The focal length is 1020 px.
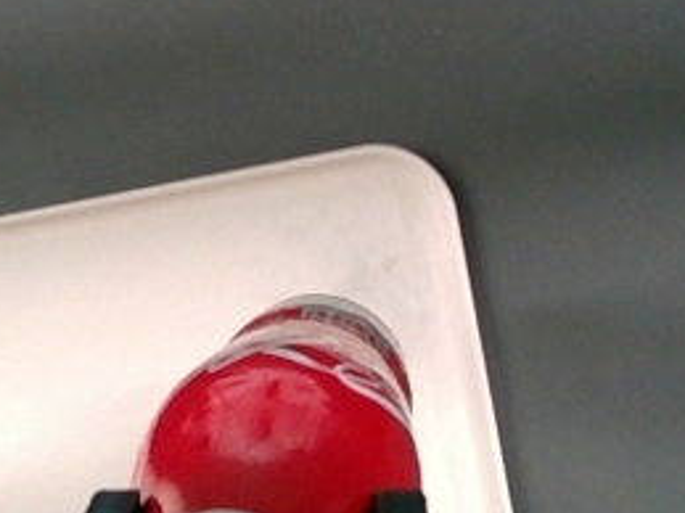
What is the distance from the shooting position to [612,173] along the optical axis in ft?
1.428

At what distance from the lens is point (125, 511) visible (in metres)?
0.144

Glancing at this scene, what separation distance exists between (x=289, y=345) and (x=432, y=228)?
26.1cm

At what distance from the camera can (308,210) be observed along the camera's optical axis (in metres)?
0.446

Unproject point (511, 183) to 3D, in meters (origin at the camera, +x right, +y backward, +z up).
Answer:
(0.072, -0.439, 0.032)

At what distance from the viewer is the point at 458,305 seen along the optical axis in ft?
1.446

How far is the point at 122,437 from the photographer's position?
0.456 m

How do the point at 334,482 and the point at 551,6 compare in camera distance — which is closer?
the point at 334,482

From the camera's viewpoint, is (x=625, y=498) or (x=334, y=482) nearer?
(x=334, y=482)

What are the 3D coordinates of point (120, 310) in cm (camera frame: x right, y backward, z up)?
(-9.9, -45.5, -2.4)

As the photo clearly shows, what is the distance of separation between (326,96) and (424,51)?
0.153 ft

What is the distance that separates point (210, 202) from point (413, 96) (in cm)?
10.1

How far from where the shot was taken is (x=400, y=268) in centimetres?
44.3

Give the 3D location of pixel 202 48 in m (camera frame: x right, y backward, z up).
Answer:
(-0.063, -0.449, 0.093)

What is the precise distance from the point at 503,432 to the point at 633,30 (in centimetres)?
18.0

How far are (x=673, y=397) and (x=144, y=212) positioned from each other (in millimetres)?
241

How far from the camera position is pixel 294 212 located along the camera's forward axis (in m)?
0.447

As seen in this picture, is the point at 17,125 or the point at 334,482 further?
the point at 17,125

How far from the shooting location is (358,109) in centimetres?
44.4

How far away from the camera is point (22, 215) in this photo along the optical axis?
45.6 centimetres

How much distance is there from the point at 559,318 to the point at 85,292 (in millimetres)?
208
